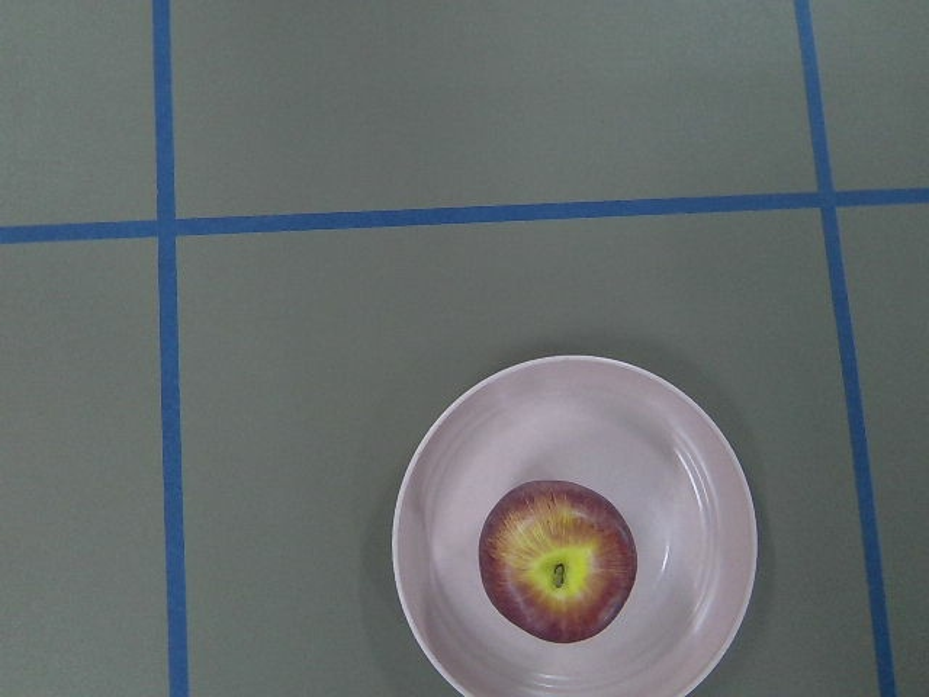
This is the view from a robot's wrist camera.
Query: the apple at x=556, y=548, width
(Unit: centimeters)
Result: 7.6
